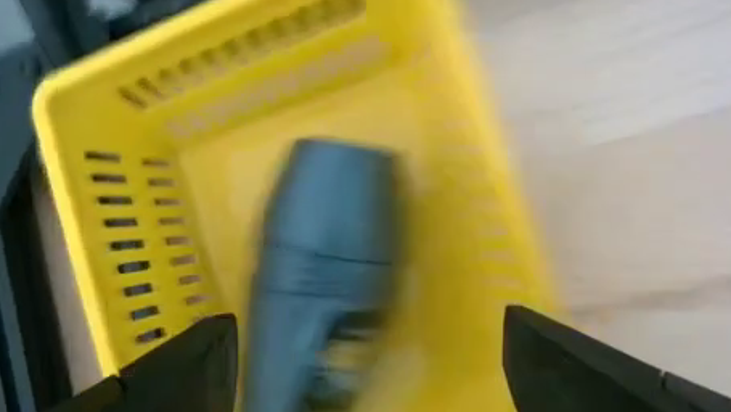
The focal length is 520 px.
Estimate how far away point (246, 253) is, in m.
0.19
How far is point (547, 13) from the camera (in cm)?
16.9
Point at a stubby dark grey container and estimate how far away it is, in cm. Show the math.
Pixel: (323, 277)
Edge pixels: (250, 310), (375, 334)
Apparent span = sqrt((375 - 250)**2 + (334 - 310)**2) = 127 px
Physical span ~ 3.6 cm
Distance from the camera = focal length * physical span / apparent span = 520 * 3.6 / 127 = 14.7 cm
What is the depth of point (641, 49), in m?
0.16
